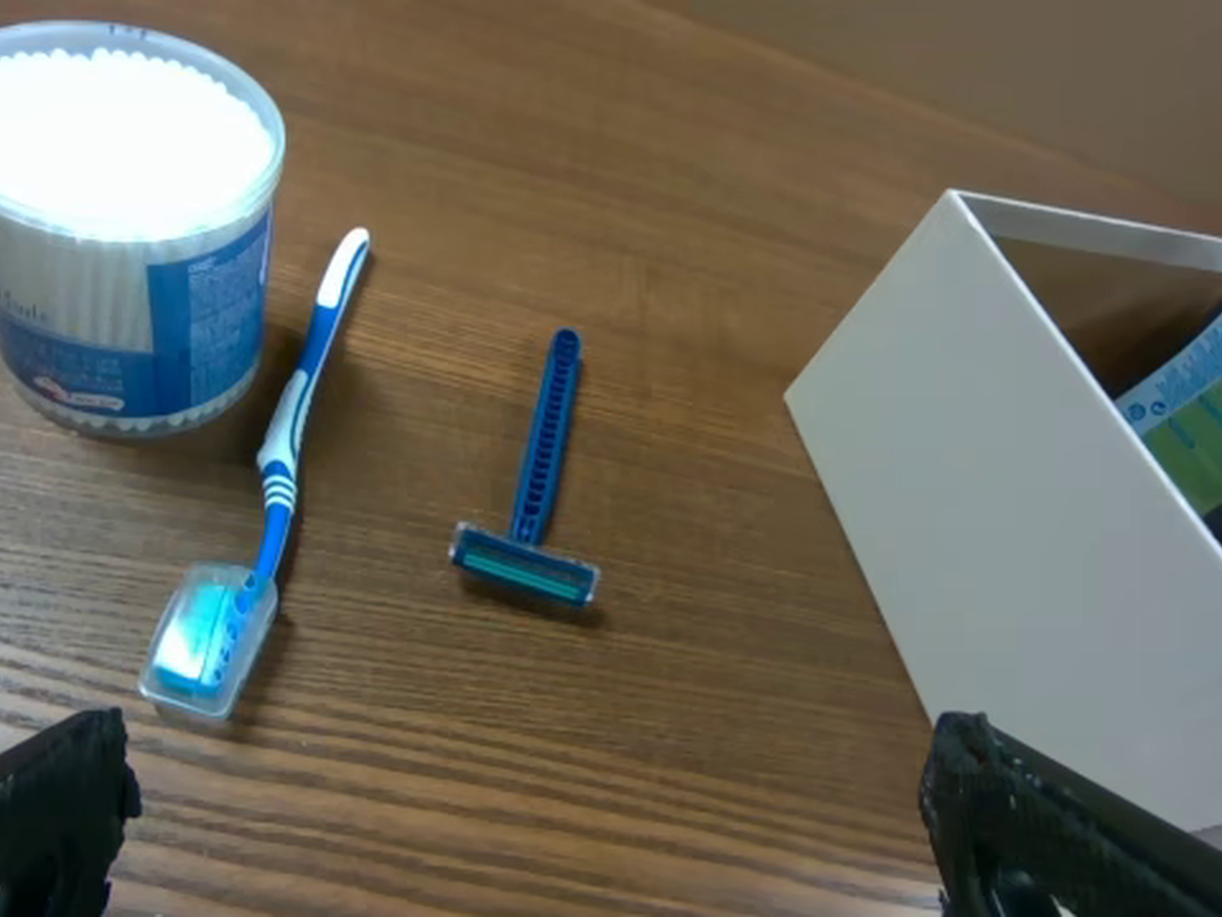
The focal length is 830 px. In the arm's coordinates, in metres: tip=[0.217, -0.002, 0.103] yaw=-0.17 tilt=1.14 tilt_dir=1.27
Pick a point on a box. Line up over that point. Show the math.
Box: pixel (1080, 622)
Where the gripper would land: below the picture
Offset right in the picture ≈ 0.167 m
Offset up in the picture ≈ 0.068 m
Picture right, in the arm's axes = (cos(yaw), sin(yaw)) = (cos(-0.17), sin(-0.17)) = (0.986, -0.169)
Picture up, in the arm's axes = (-sin(yaw), cos(yaw)) = (0.169, 0.986)
Move = offset right · picture right + offset up · picture up = 0.167 · (0.986, -0.169) + 0.068 · (0.169, 0.986) = (0.176, 0.039) m
Target = tip + move = (0.217, -0.002) + (0.176, 0.039) = (0.393, 0.037) m
Distance to move = √(0.176² + 0.039²) = 0.180 m
Lined up to begin with (within 0.02 m)? 0.180 ≥ 0.02, so no
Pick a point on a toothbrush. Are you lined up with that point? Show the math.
Toothbrush: pixel (215, 625)
Where the gripper would land: below the picture
Offset right in the picture ≈ -0.048 m
Offset up in the picture ≈ 0.059 m
Picture right, in the arm's axes = (cos(yaw), sin(yaw)) = (cos(-0.17), sin(-0.17)) = (0.986, -0.169)
Picture up, in the arm's axes = (-sin(yaw), cos(yaw)) = (0.169, 0.986)
Move = offset right · picture right + offset up · picture up = -0.048 · (0.986, -0.169) + 0.059 · (0.169, 0.986) = (-0.037, 0.066) m
Target = tip + move = (0.217, -0.002) + (-0.037, 0.066) = (0.180, 0.064) m
Distance to move = √((-0.037)² + 0.066²) = 0.076 m
Lined up (within 0.02 m)? 0.076 ≥ 0.02, so no
